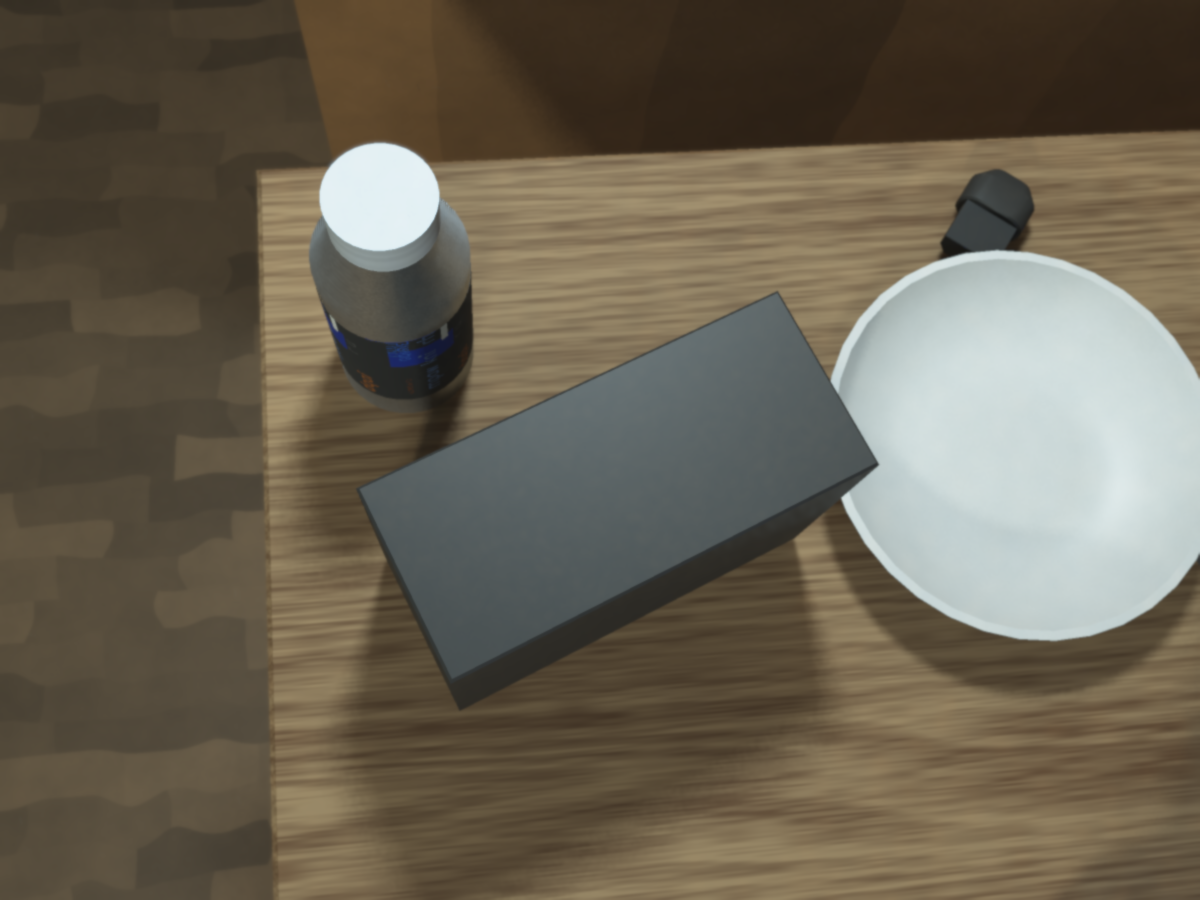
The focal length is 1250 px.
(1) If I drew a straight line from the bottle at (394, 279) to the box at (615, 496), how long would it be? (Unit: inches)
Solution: 3.3
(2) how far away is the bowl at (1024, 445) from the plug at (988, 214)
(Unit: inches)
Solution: 3.3
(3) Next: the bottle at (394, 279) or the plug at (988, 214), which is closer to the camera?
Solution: bottle
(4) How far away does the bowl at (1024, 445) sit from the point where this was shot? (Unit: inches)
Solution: 17.0
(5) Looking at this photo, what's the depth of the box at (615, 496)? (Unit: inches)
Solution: 12.6
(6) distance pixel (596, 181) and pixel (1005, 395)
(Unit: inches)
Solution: 6.4
